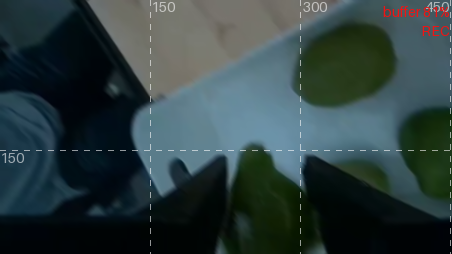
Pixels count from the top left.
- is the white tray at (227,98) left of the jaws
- Yes.
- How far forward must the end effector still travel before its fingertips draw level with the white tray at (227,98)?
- That'd be 115 mm.
